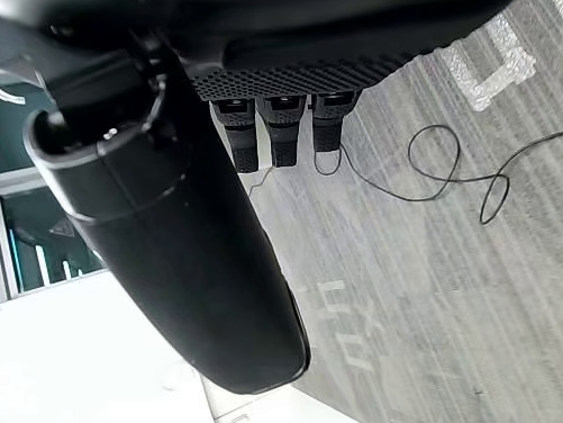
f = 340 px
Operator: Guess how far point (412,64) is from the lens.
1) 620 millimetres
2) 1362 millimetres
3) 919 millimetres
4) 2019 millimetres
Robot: 3)
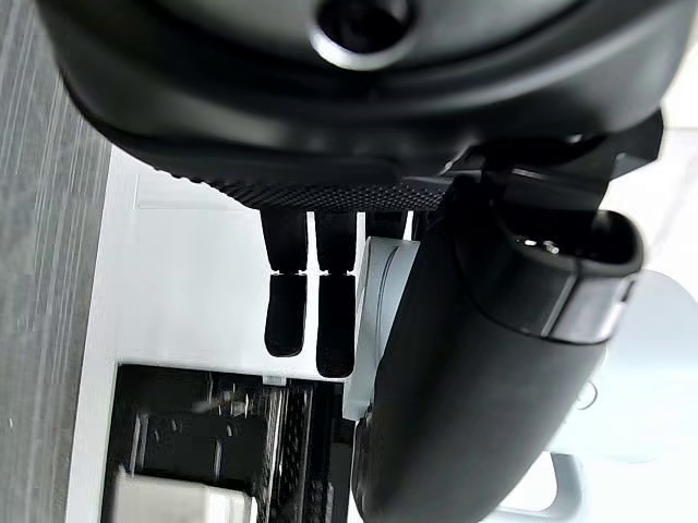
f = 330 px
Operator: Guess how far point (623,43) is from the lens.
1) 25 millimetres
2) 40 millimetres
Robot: 2)
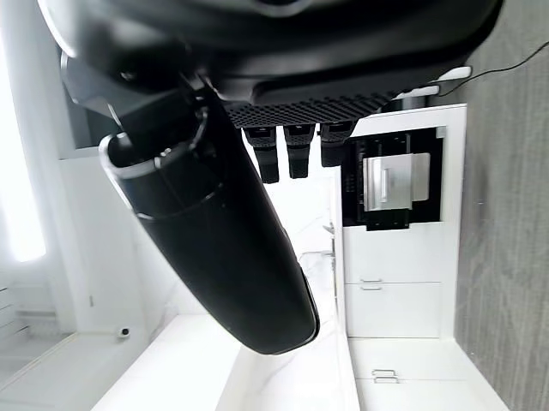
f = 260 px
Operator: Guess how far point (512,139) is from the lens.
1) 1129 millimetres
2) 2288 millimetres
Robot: 1)
